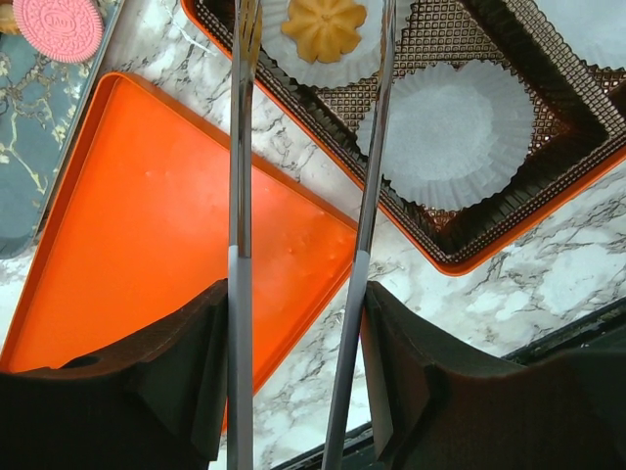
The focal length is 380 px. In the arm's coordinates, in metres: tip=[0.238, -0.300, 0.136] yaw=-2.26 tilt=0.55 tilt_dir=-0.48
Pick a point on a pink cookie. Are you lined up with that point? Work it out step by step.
Pink cookie: at (64, 29)
Spot straight below the gripper: (327, 212)
Gap right in the picture ≈ -0.156 m
Gap up in the picture ≈ 0.110 m
Picture right, in the arm's axes = (cos(yaw), sin(yaw)) = (cos(-2.26), sin(-2.26)) = (-0.636, -0.772)
Picture up, in the arm's axes = (-sin(yaw), cos(yaw)) = (0.772, -0.636)
Move = gap right × picture right + gap up × picture up = -0.156 × (-0.636, -0.772) + 0.110 × (0.772, -0.636) = (0.184, 0.050) m
New position = tip + move = (0.238, -0.300) + (0.184, 0.050) = (0.422, -0.250) m
Distance to move = √(0.184² + 0.050²) = 0.191 m
Lined up (within 0.02 m)? 0.191 ≥ 0.02, so no
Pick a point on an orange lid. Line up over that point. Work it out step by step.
Orange lid: at (133, 244)
Spot straight below the gripper: (327, 212)
Gap right in the picture ≈ -0.149 m
Gap up in the picture ≈ -0.032 m
Picture right, in the arm's axes = (cos(yaw), sin(yaw)) = (cos(-2.26), sin(-2.26)) = (-0.636, -0.772)
Picture up, in the arm's axes = (-sin(yaw), cos(yaw)) = (0.772, -0.636)
Move = gap right × picture right + gap up × picture up = -0.149 × (-0.636, -0.772) + (-0.032) × (0.772, -0.636) = (0.070, 0.135) m
New position = tip + move = (0.238, -0.300) + (0.070, 0.135) = (0.308, -0.165) m
Distance to move = √(0.070² + 0.135²) = 0.152 m
Lined up before the move (within 0.02 m)? 0.152 ≥ 0.02, so no
